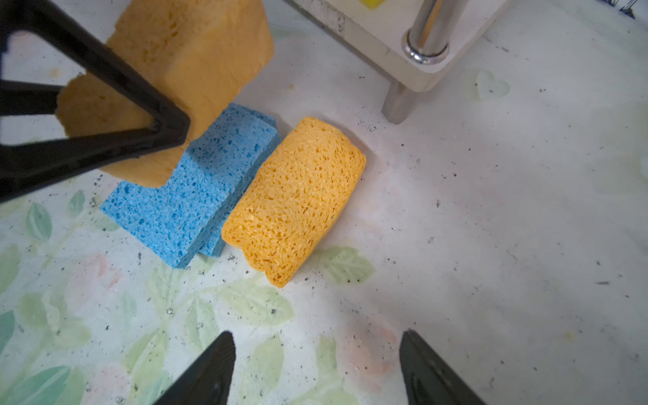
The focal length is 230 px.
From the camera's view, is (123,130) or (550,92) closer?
(123,130)

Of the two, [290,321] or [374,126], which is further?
[374,126]

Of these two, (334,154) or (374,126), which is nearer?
(334,154)

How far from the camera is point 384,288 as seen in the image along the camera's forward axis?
0.178 metres

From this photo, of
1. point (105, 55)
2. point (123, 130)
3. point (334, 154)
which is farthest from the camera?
point (334, 154)

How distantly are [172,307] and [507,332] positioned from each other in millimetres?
255

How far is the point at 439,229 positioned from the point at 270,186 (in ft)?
0.463

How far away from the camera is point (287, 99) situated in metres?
0.221

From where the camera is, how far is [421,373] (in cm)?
7.5

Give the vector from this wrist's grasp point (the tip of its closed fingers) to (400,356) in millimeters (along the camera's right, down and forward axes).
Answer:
(35, 5, 0)

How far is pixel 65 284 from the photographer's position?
0.181 metres

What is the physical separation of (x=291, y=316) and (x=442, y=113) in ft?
0.716

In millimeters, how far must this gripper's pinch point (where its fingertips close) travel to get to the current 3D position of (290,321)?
85

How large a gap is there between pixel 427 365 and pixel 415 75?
0.518 ft

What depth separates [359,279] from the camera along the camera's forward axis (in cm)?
18.0

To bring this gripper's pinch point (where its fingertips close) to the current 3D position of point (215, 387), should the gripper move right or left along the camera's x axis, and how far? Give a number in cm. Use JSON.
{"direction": "left", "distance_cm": 3.3}

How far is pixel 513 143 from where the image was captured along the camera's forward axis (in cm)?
20.8

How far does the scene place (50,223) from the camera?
19.4 centimetres

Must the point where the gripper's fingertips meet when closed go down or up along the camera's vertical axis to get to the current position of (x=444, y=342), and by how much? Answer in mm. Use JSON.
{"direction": "down", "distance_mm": 38}

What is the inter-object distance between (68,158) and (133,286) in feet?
0.465

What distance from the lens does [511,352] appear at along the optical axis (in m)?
0.166

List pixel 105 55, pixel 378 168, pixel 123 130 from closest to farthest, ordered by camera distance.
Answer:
pixel 105 55
pixel 123 130
pixel 378 168

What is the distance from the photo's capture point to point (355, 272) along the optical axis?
181 millimetres

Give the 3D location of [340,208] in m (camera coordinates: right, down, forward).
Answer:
(0.016, -0.004, 0.160)

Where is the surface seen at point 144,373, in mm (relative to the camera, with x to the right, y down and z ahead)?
(-127, 109, 165)

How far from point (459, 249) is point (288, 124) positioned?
181 mm

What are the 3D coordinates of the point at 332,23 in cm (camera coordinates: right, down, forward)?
(1.1, -13.4, 17.1)
